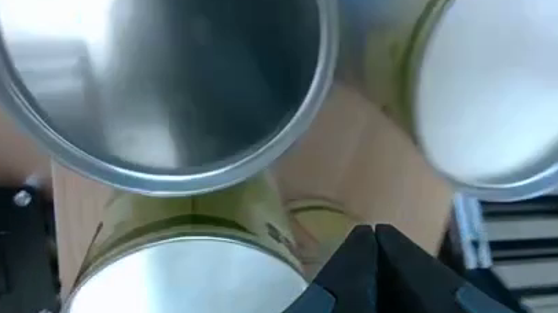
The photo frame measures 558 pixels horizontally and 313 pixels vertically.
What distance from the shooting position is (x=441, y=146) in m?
0.112

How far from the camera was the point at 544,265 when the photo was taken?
0.438 metres

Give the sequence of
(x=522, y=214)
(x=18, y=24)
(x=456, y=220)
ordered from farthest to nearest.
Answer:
1. (x=522, y=214)
2. (x=456, y=220)
3. (x=18, y=24)

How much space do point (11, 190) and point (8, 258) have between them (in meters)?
0.057

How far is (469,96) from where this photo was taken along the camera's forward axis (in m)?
0.107

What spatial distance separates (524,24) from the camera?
0.101 meters

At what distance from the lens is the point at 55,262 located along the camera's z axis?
0.361 meters

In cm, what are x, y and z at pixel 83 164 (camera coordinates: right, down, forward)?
(-4.0, 0.2, 9.7)

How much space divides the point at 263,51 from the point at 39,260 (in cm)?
32.8

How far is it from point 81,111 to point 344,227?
0.151 m

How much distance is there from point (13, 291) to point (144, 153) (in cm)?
33.0

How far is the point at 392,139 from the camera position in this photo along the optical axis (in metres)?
0.213

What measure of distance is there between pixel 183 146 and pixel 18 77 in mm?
33

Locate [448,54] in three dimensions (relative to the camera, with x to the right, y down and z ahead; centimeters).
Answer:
(4.0, -2.4, 10.1)

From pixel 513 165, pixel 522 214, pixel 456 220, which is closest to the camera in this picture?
pixel 513 165

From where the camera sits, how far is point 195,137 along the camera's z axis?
0.100 m

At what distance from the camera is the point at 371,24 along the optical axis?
0.137 meters

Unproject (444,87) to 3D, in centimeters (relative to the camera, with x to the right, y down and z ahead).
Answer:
(4.0, -1.7, 10.5)

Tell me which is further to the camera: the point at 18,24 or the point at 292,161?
the point at 292,161

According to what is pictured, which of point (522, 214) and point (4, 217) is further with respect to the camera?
point (522, 214)

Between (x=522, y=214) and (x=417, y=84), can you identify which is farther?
(x=522, y=214)

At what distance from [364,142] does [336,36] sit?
122 mm

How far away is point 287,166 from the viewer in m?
0.214
